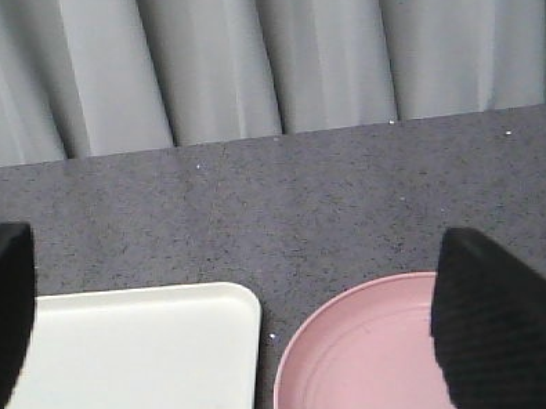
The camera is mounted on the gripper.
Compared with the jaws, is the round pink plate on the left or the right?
Right.
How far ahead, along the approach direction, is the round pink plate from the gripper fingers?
Approximately 242 mm.
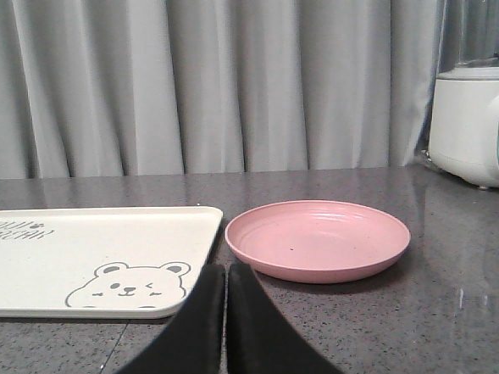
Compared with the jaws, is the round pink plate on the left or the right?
Right.
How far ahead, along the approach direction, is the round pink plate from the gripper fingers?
Approximately 339 mm.
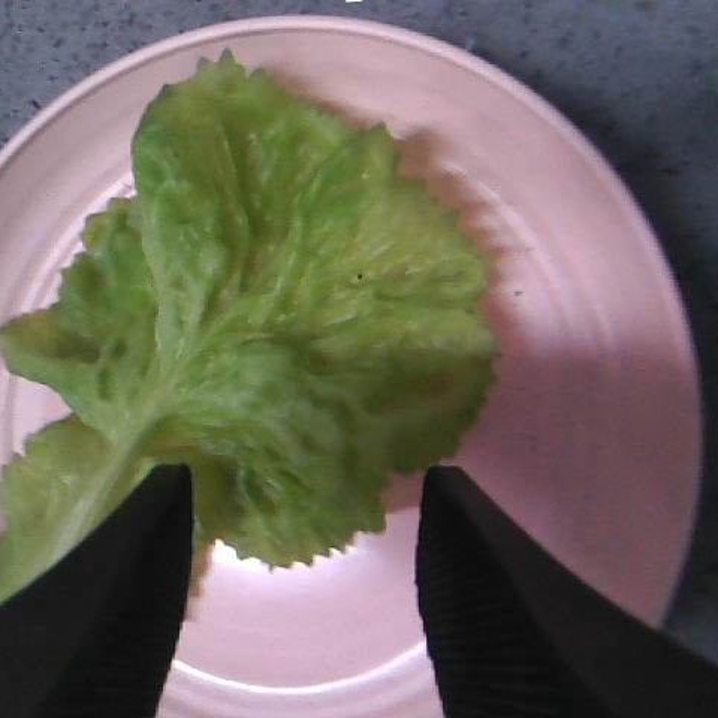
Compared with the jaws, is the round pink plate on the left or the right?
Right.
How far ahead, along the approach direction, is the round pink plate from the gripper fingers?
Approximately 51 mm.
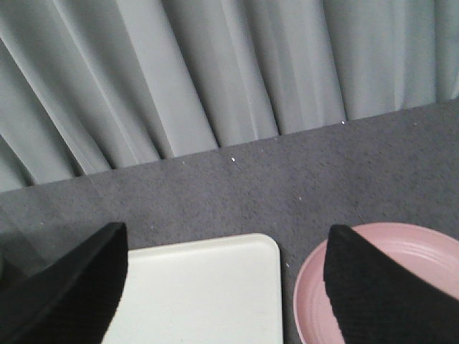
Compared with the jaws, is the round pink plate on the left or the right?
Right.
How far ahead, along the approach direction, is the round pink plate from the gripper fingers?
Approximately 225 mm.
